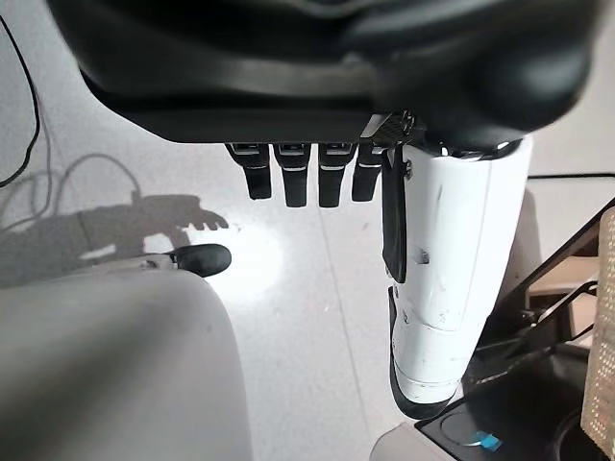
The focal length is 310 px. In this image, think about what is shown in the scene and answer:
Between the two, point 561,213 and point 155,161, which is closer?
point 155,161

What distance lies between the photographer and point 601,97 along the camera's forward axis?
96.8 cm

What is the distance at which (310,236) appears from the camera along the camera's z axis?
68.4 centimetres

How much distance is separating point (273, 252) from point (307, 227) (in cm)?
9.1

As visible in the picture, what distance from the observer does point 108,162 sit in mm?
590

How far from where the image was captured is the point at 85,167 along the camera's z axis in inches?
22.90

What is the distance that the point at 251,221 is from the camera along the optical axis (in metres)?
0.650

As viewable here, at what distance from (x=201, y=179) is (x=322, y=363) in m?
0.476

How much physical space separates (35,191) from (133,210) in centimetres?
16.4

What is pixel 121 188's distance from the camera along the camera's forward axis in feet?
1.955

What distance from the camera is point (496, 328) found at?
2.583 ft

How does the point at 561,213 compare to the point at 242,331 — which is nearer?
the point at 242,331

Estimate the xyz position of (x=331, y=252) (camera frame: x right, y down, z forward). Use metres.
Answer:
(0.034, 0.061, 0.699)

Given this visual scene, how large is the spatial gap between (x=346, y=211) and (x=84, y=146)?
523 millimetres

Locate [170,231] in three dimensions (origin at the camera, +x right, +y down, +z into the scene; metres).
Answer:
(-0.285, 0.014, 0.619)

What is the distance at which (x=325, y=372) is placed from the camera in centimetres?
70.8

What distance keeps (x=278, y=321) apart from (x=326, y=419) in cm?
26.0

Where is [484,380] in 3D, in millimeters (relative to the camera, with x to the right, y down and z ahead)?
(426, 393, 790)

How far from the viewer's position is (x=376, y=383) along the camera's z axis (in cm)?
74.1

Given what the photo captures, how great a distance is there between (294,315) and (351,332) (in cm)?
14.2
